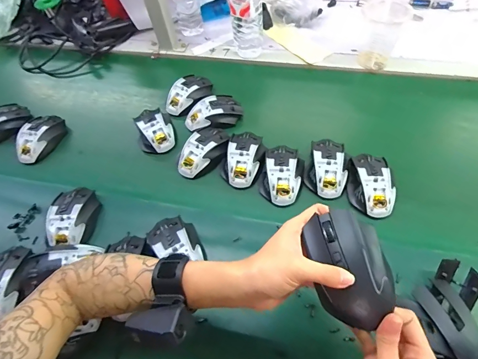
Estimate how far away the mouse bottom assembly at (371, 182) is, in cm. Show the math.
Opposite edges: (371, 155), (371, 217)
Real span ≈ 10.4 cm
Span in pixels = 217 - 155 = 62 px
Focal length ≈ 320 px
Distance = focal length × real span / span in pixels = 320 × 10.4 / 62 = 53.7 cm
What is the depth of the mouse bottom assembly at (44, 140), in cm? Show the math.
Opposite edges: (18, 161), (61, 118)
Real span ≈ 12.5 cm
Span in pixels = √((61 - 18)² + (161 - 118)²) = 61 px
Distance = focal length × real span / span in pixels = 320 × 12.5 / 61 = 65.6 cm
